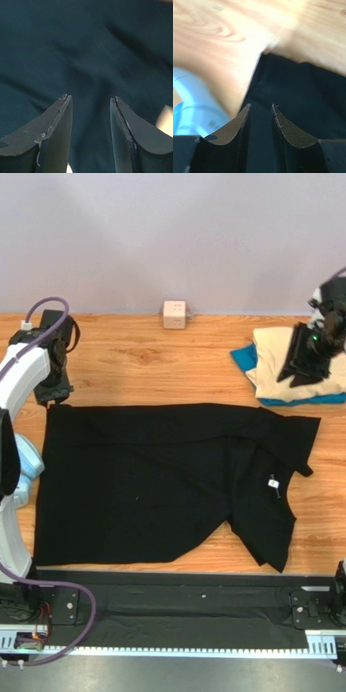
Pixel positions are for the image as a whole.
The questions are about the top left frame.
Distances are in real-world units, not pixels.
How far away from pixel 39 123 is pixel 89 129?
31.7cm

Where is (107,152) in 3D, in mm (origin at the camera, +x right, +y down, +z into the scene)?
(35, 110, 403)

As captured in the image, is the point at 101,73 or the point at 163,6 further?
the point at 101,73

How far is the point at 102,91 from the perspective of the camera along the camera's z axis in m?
0.35

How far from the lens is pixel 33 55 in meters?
0.37

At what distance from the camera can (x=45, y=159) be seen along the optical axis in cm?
7.0

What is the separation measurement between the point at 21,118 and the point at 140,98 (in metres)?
0.25

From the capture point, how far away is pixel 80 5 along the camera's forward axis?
0.939 ft

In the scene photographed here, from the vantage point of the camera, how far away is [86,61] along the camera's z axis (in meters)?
0.33

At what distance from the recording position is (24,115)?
46.6cm

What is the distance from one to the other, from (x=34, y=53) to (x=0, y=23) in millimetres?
68

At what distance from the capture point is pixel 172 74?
29.5 centimetres

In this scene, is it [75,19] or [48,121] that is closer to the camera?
[48,121]

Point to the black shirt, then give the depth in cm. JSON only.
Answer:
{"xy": [52, 45], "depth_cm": 34.1}

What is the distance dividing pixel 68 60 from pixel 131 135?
271mm

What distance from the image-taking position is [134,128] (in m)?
0.09

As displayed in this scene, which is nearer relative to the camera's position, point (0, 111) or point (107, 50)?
point (107, 50)

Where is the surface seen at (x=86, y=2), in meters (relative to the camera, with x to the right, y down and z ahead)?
(-0.001, -0.104, 0.282)
